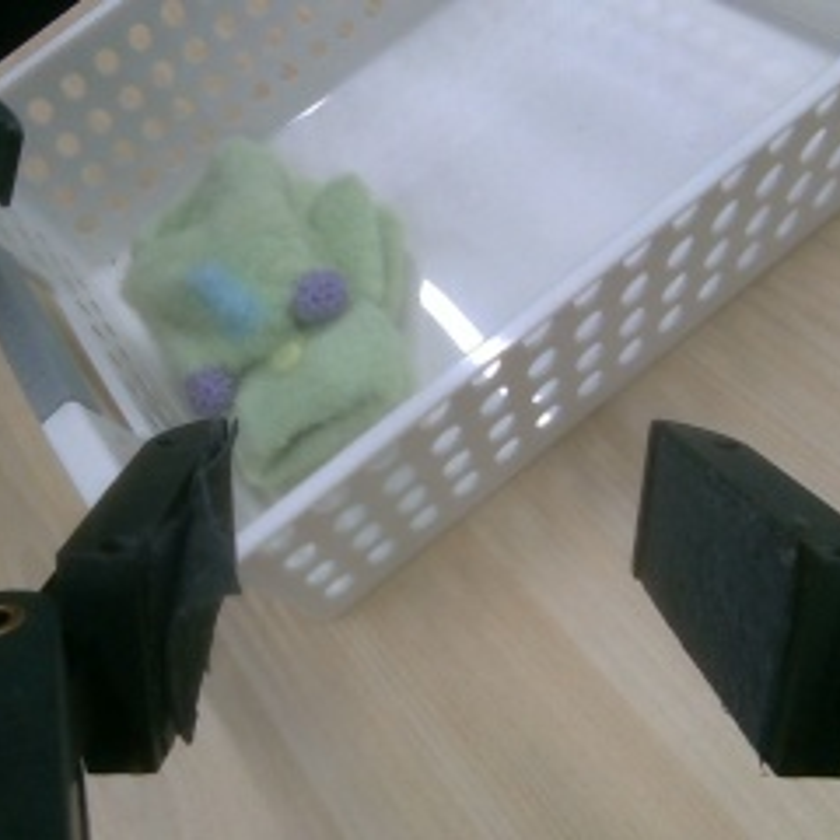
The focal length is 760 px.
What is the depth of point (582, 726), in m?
0.196
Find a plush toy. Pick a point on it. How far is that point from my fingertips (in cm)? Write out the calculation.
Where the fingertips would meet: pixel (426, 464), depth ≈ 11.2 cm
Plush toy: pixel (267, 281), depth ≈ 22.5 cm
Ahead = object depth - fingertip depth = 22.5 - 11.2 = 11.3 cm
Right of the fingertips ≈ -3.8 cm
Down from the fingertips ≈ -4.7 cm
Total distance = √(ahead² + right² + down²) = √(11.3² + (-3.8)² + (-4.7)²) = 12.8 cm
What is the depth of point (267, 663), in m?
0.228
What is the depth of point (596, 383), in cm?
21.3
